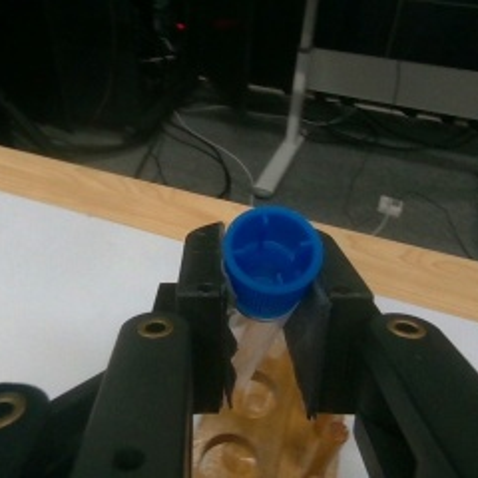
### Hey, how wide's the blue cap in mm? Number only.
18

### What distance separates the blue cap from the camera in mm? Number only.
90

